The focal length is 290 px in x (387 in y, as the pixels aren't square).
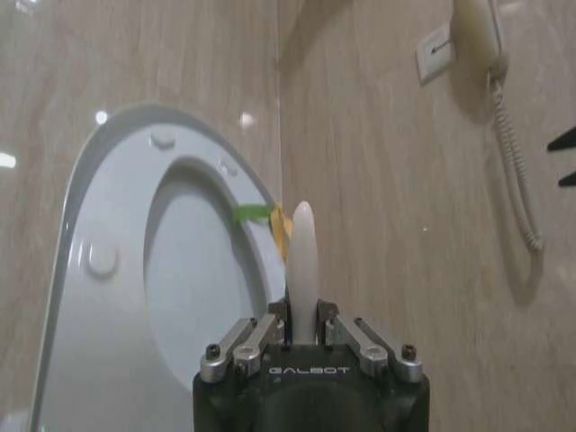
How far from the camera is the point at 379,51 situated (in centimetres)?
87.9

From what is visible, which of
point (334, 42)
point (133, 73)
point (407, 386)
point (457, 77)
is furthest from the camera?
point (334, 42)

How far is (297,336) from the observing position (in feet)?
0.620

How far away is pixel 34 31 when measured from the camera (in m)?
0.647

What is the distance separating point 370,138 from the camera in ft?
2.841

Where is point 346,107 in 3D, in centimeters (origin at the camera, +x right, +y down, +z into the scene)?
(18.8, -27.7, 94.8)

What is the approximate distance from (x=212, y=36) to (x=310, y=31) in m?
0.375

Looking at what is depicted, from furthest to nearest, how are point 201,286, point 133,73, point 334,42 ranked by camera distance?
point 334,42 → point 133,73 → point 201,286

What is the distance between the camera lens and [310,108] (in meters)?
1.072

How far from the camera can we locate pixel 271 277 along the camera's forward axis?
515 millimetres

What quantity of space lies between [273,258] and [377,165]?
445 mm

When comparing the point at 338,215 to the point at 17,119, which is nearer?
the point at 17,119

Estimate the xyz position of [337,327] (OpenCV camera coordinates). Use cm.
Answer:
(2.7, 4.5, 16.6)

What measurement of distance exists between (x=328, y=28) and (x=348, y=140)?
365mm

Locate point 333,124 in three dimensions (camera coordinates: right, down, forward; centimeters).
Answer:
(14.9, -24.2, 98.0)

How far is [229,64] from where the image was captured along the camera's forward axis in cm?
105.2

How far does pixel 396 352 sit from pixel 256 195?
0.484m

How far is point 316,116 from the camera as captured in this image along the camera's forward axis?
1.043 m

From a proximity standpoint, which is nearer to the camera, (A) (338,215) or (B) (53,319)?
(B) (53,319)

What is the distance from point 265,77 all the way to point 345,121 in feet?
1.344

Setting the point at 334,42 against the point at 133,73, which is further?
the point at 334,42

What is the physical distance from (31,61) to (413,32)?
930mm

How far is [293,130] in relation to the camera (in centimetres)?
112.4
